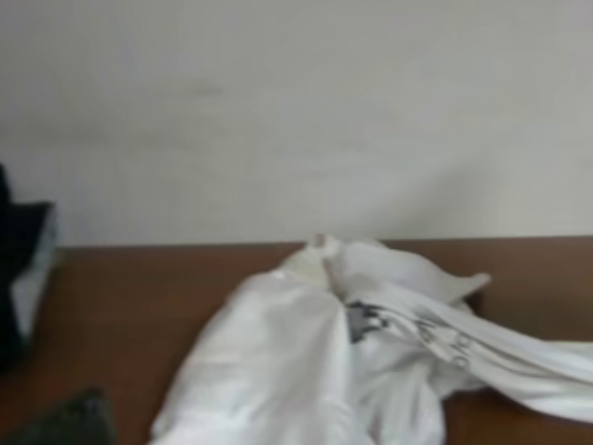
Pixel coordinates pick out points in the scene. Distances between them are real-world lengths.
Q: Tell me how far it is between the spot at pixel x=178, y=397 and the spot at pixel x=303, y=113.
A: 32.2 cm.
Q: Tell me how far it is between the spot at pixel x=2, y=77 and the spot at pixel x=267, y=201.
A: 27.5 cm.
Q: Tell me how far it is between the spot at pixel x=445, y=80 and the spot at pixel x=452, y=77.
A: 0.8 cm.
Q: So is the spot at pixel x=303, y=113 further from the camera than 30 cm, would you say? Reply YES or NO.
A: YES.
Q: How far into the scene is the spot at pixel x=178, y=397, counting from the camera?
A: 39.2 cm.
